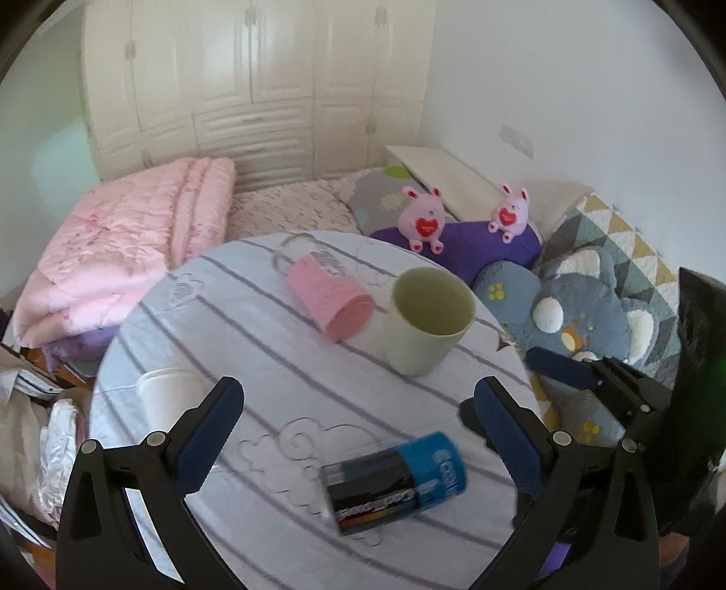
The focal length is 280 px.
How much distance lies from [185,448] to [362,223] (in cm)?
117.5

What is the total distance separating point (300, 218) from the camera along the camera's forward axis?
48.59 inches

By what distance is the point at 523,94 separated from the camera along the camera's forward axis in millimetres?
849

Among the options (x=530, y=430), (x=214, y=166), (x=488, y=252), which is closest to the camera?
(x=530, y=430)

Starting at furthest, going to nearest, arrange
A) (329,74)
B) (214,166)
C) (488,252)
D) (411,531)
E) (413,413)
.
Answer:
(329,74)
(214,166)
(488,252)
(413,413)
(411,531)

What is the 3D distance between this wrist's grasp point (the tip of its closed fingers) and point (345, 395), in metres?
0.159

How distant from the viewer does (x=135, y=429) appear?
21.1 cm

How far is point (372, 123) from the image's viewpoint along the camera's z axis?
1.670 m

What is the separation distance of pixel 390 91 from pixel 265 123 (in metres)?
0.869

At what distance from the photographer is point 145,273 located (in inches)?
24.91

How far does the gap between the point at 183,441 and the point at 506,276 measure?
794 mm

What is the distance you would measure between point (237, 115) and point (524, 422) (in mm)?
1960

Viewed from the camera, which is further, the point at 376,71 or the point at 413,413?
the point at 376,71

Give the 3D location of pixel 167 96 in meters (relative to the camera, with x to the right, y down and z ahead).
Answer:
(-1.193, -1.271, 1.098)

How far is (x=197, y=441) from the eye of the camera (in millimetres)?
68

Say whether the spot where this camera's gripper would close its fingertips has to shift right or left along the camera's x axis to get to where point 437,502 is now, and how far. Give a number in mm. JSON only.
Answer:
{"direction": "right", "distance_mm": 64}

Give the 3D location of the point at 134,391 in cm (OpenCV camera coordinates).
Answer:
(-26.4, 11.1, 24.0)

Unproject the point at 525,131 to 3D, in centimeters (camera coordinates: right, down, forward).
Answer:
(77.0, -75.9, 93.1)

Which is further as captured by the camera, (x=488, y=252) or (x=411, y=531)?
(x=488, y=252)

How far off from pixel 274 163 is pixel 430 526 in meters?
2.001

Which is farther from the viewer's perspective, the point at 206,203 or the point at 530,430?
the point at 206,203

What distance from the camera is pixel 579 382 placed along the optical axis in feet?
0.455

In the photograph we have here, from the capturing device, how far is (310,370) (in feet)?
0.956

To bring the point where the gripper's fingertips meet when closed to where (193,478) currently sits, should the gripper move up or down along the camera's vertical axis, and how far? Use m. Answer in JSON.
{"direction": "down", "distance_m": 0.020}

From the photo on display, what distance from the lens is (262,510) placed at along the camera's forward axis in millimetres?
187

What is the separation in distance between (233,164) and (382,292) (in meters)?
1.353

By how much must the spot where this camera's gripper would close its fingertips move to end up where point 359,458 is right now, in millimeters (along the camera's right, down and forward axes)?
(2, 93, 67)
